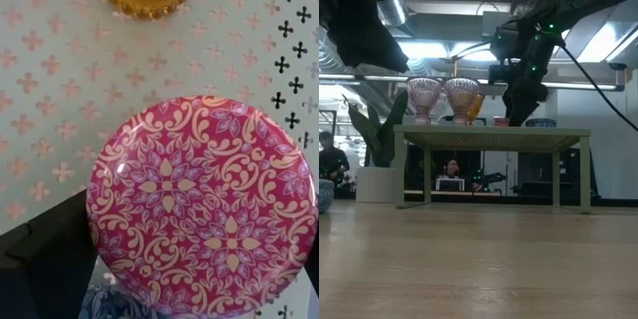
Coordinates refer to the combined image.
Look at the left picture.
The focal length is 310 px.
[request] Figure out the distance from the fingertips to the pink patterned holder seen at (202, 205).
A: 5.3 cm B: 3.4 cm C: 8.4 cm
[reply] B
